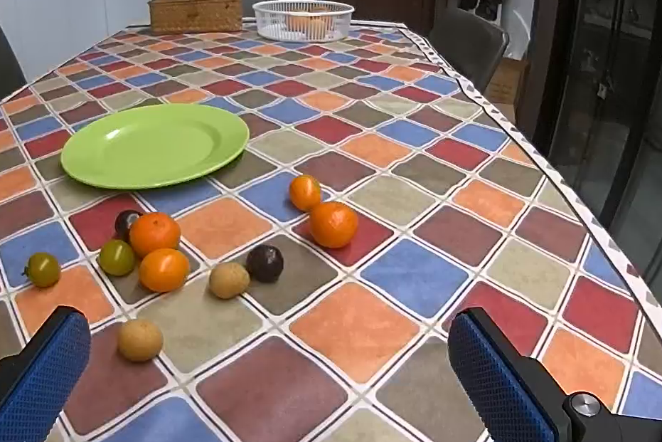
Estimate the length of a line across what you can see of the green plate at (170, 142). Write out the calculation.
Physical size ≈ 21.8 cm
Edge pixels: (61, 159), (248, 133)
Apparent size = √((248 − 61)² + (159 − 133)²) = 189 px
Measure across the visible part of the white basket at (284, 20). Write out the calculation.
Physical size ≈ 23.3 cm
Edge pixels: (256, 21), (350, 21)
Apparent size = 350 − 256 = 94 px
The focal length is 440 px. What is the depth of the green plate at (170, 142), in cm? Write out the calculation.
Distance = focal length × physical size ÷ apparent size = 440 × 21.8 ÷ 189 = 50.8 cm
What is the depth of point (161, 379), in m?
0.242
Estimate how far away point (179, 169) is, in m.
0.463
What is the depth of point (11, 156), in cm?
51.1
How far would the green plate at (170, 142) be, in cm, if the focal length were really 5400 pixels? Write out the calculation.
Distance = focal length × physical size ÷ apparent size = 5400 × 21.8 ÷ 189 = 622.9 cm
